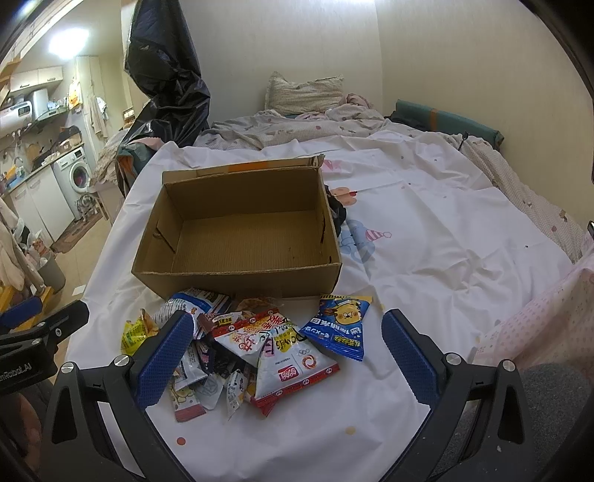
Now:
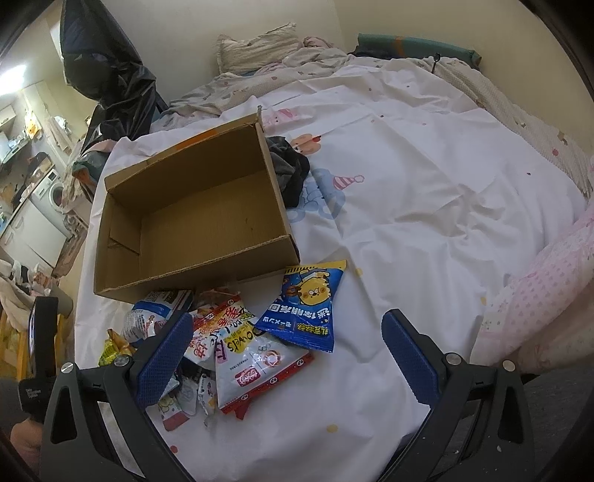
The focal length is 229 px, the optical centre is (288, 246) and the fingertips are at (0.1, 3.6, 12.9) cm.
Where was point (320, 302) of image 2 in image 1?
[352, 323]
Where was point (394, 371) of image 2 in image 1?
[404, 388]
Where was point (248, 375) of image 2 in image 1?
[289, 372]
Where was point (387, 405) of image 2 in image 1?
[396, 415]
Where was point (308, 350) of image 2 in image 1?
[339, 359]
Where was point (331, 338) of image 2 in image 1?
[362, 350]
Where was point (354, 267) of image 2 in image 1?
[378, 302]
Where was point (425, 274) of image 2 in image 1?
[434, 315]
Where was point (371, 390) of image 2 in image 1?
[384, 402]
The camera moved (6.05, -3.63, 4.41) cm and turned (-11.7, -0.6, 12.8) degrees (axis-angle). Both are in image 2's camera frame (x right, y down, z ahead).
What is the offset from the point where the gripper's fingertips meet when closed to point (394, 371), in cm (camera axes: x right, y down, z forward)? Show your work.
Same point in image 1: (404, 388)
Lens distortion: too large to triangulate
Estimated depth ~ 18.0 cm
Right of the camera ~ 10.3 cm
Down from the camera ~ 12.1 cm
Offset = (right, down, depth) - fingertips = (10.3, 12.1, 18.0) - (0.1, 3.6, 12.9) = (10.2, 8.5, 5.1) cm
Between the fingers? no
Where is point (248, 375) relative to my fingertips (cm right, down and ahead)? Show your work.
Same point in image 1: (289, 372)
Lens distortion: too large to triangulate
Estimated depth ~ 17.7 cm
Right of the camera ~ -3.5 cm
Down from the camera ~ 11.3 cm
Offset = (right, down, depth) - fingertips = (-3.5, 11.3, 17.7) - (0.1, 3.6, 12.9) = (-3.6, 7.7, 4.8) cm
Between the fingers? no
